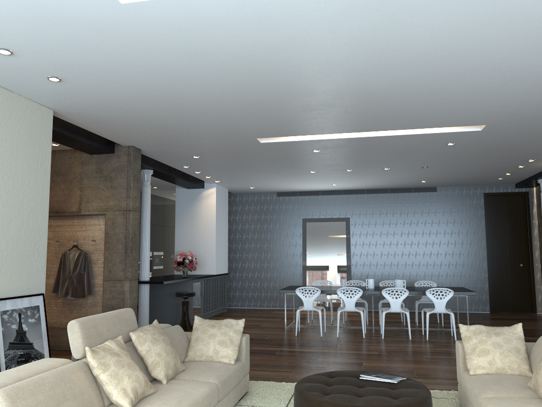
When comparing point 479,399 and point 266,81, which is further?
point 266,81

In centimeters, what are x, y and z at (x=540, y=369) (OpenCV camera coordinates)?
(187, 115, 327)

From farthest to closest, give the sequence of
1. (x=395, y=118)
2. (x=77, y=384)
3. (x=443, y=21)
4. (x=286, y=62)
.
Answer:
(x=395, y=118), (x=286, y=62), (x=443, y=21), (x=77, y=384)

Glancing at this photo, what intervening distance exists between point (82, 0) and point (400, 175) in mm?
7809

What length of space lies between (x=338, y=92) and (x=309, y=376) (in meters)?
2.71

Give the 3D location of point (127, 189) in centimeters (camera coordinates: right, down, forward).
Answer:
(-211, -21, 691)

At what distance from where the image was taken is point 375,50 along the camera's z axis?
3.75m

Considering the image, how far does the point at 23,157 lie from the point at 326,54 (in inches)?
126

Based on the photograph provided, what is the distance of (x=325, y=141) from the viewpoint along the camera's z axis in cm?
676

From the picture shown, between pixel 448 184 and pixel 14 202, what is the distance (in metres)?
9.29

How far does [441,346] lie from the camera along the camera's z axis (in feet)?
23.1

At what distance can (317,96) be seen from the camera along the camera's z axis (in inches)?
191

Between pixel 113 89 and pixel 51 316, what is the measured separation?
13.6 feet

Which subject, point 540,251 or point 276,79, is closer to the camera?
point 276,79

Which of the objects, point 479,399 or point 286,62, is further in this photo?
point 286,62

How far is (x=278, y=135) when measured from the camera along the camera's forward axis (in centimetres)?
644

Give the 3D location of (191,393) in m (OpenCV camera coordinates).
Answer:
(-0.57, 1.38, 3.41)

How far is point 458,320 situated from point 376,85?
20.0 feet

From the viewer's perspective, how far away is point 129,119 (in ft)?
18.4

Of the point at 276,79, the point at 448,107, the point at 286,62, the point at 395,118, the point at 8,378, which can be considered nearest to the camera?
the point at 8,378

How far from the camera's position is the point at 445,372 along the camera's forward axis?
5492mm

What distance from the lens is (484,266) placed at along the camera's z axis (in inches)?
435

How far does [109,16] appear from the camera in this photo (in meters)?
3.19
